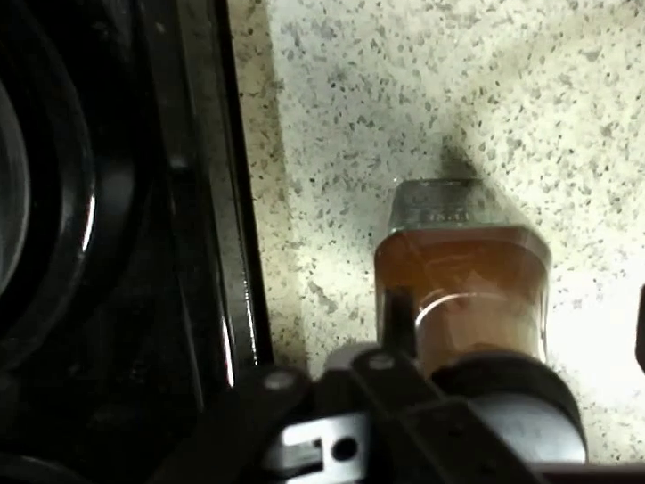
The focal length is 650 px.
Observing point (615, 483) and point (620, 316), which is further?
point (620, 316)

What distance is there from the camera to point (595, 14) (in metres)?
0.310

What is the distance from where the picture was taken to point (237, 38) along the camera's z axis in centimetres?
33.4

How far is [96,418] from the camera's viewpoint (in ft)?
1.081

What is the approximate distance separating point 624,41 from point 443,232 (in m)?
0.166

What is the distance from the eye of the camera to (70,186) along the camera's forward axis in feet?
0.995

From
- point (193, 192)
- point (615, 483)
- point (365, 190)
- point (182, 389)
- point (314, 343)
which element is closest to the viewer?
point (615, 483)

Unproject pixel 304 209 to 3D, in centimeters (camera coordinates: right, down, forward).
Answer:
(-0.9, -1.7, 35.1)

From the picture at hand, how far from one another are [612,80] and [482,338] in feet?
0.654

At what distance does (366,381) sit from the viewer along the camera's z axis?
0.117m

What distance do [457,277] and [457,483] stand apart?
0.131 meters

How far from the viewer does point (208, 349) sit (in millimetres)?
311

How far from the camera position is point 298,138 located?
0.342 meters

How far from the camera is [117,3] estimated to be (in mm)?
283

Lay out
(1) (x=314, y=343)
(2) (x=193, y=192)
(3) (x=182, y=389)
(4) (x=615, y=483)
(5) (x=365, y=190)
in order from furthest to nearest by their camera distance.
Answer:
(1) (x=314, y=343) → (5) (x=365, y=190) → (3) (x=182, y=389) → (2) (x=193, y=192) → (4) (x=615, y=483)

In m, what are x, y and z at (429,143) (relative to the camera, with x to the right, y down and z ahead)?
(0.056, -0.051, 0.335)

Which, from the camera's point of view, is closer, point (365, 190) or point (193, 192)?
point (193, 192)

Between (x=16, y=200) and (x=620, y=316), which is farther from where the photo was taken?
(x=620, y=316)

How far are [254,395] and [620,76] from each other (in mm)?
281

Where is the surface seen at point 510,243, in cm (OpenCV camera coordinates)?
(6.5, 0.1, 22.0)

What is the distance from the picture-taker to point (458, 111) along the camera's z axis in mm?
329

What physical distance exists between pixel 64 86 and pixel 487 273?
196 mm
